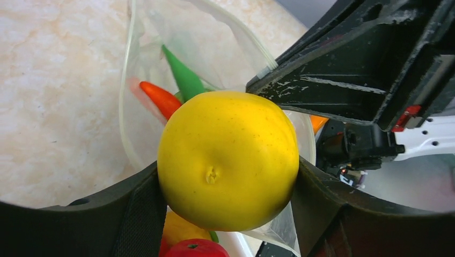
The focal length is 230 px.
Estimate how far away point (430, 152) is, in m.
0.342
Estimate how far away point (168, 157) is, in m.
0.104
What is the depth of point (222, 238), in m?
0.267
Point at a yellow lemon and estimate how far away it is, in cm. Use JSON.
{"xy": [228, 149], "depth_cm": 9.8}
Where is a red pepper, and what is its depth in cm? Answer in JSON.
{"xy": [201, 246], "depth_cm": 22.7}
